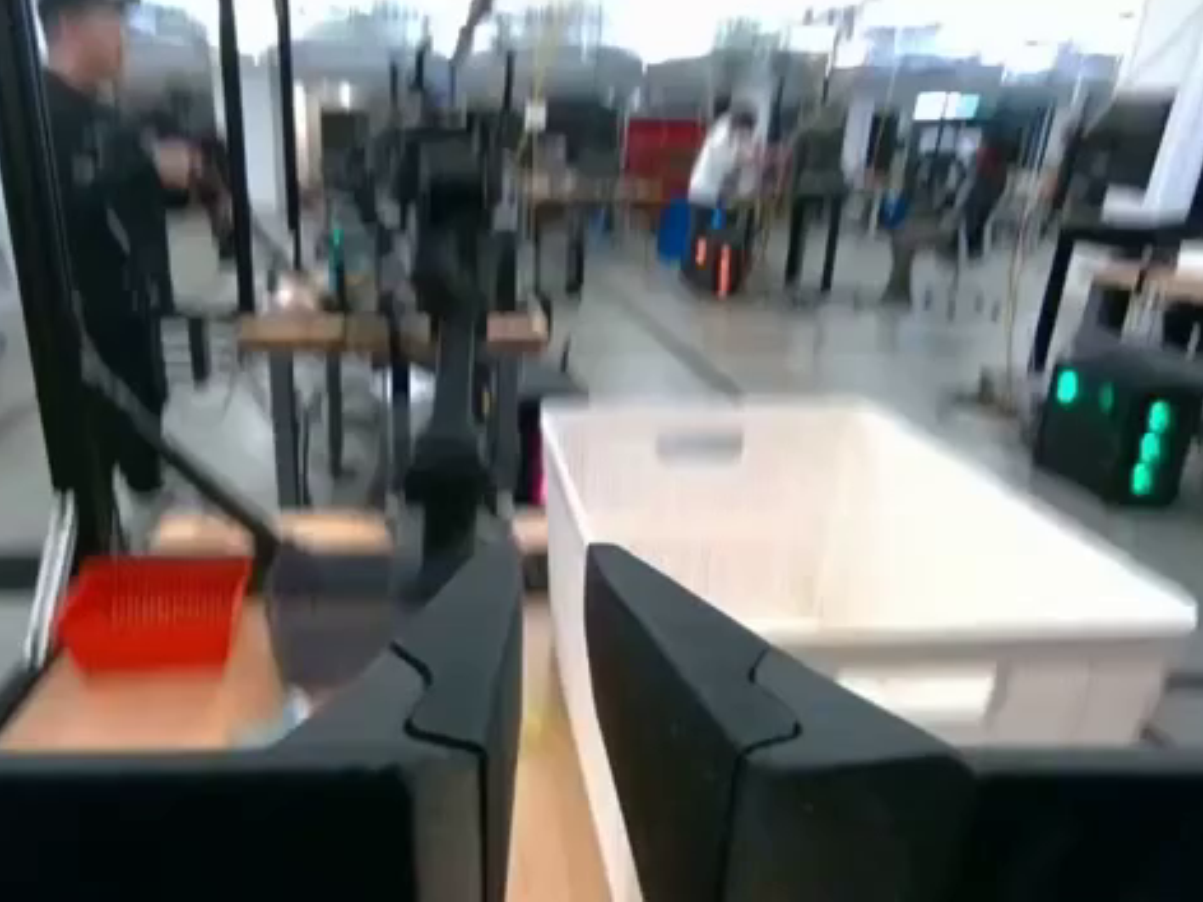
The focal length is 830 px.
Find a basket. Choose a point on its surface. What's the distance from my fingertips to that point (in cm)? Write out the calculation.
Where the fingertips would meet: at (564, 583), depth ≈ 10.9 cm
Basket: at (172, 625), depth ≈ 68.0 cm
Ahead = object depth - fingertip depth = 68.0 - 10.9 = 57.1 cm
Right of the fingertips ≈ -26.7 cm
Down from the fingertips ≈ 13.3 cm
Straight-line distance = √(ahead² + right² + down²) = √(57.1² + (-26.7)² + 13.3²) = 64.4 cm
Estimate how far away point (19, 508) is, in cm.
274.1
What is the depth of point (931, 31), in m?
4.822
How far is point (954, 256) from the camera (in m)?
5.022
